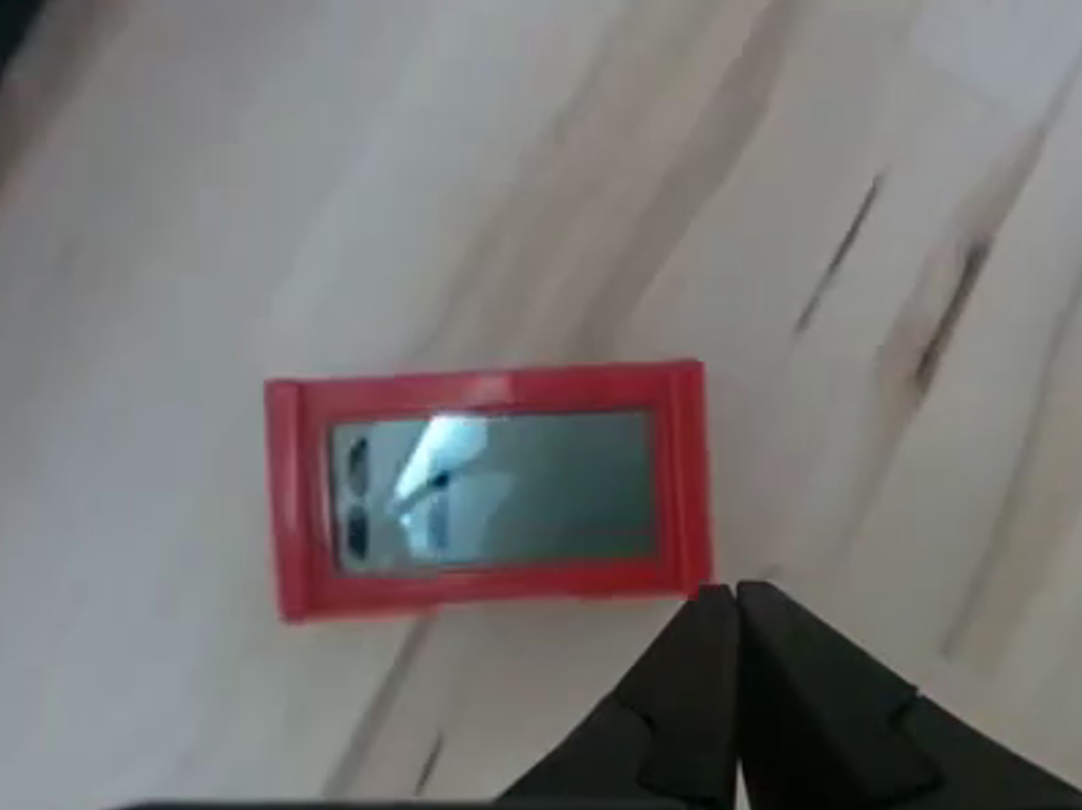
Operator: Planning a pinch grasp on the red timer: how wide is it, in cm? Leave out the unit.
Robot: 3.2
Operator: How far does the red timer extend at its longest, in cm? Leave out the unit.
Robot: 6.3
